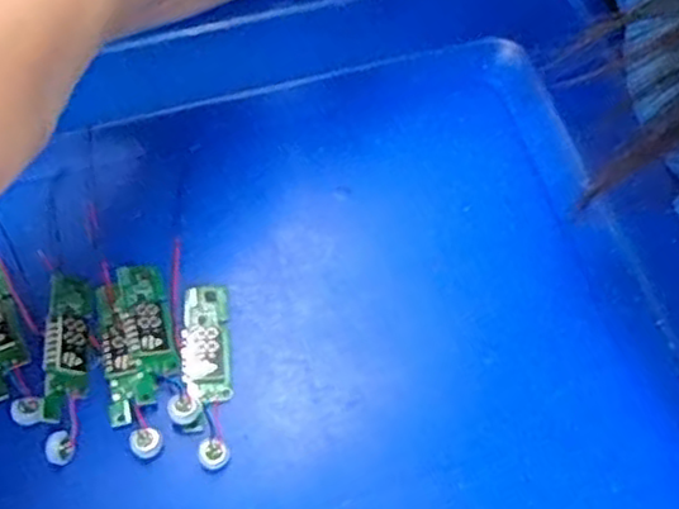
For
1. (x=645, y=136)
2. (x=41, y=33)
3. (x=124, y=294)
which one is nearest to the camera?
(x=41, y=33)

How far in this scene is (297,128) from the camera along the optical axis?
270mm

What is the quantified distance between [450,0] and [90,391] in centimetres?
16.9

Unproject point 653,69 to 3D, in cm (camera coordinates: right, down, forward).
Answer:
(7.9, -4.7, 20.6)

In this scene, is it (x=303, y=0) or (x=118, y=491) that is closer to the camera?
(x=118, y=491)

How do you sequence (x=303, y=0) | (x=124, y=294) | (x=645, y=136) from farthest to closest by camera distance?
(x=303, y=0)
(x=124, y=294)
(x=645, y=136)

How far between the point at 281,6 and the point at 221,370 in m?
0.117

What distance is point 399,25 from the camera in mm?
275

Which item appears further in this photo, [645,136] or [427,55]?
[427,55]

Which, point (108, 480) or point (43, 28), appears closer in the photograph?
point (43, 28)

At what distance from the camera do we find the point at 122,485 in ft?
0.744

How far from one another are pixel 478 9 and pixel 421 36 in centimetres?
2.1

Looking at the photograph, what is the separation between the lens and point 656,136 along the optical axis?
8.22 inches

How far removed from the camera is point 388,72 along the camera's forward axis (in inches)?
10.94

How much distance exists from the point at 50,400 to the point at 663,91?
177mm

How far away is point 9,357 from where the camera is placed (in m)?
0.226

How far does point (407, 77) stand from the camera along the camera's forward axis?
10.89 inches

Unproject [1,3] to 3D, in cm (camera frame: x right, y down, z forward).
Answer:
(-6.4, -4.7, 15.4)

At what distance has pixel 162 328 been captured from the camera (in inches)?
8.95

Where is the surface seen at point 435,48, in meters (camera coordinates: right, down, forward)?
(0.033, -0.071, 0.280)

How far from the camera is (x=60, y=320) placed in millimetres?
221

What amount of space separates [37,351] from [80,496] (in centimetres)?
4.1

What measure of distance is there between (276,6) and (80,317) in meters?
0.115
